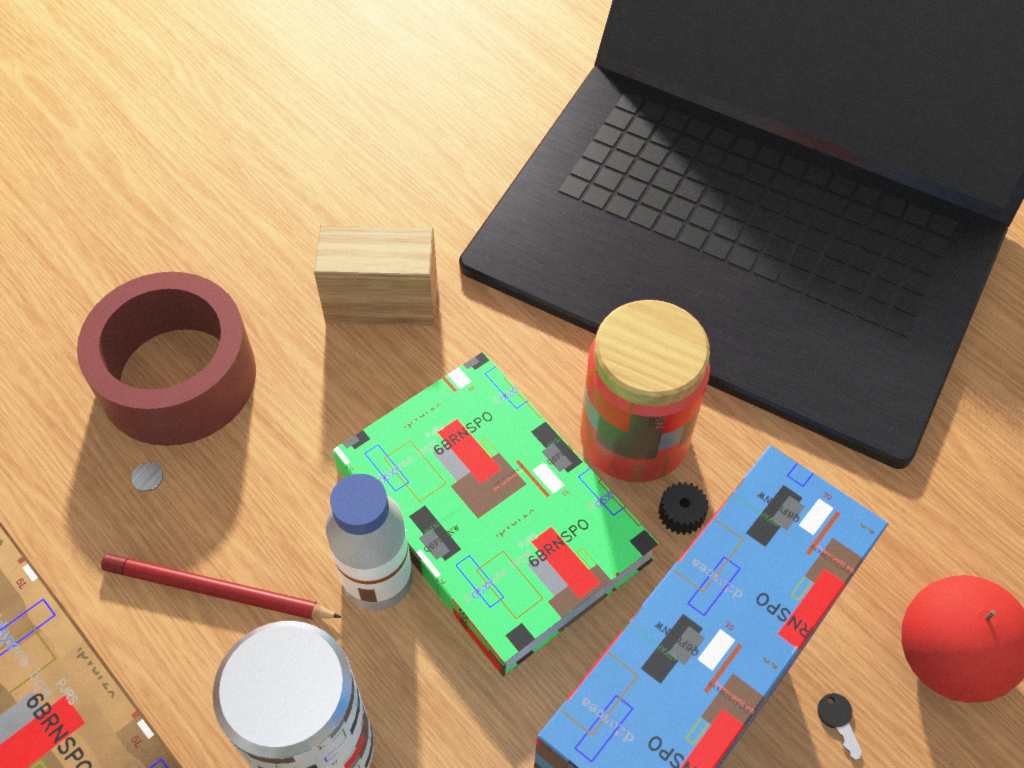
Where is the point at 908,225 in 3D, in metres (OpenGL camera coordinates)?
(0.282, 0.113, -0.844)

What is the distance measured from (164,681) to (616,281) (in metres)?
0.389

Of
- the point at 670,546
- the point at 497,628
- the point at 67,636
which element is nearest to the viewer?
the point at 497,628

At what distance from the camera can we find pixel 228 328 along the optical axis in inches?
29.63

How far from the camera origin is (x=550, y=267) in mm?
824

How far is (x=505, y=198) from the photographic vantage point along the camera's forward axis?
85.5 centimetres

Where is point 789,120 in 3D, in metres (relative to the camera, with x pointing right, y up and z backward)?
(0.206, 0.196, -0.880)

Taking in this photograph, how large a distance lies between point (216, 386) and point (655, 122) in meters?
0.387

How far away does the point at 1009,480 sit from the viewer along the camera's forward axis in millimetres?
755

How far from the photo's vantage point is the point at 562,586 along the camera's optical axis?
68.9 centimetres

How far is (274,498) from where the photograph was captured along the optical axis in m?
0.745

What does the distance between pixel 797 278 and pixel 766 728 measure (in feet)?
1.018

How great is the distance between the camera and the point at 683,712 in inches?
18.44

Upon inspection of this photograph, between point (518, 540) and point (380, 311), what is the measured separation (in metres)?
0.194

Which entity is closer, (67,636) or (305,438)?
(305,438)

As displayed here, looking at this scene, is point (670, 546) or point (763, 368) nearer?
point (670, 546)

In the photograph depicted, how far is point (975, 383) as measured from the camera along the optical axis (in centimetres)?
79.2
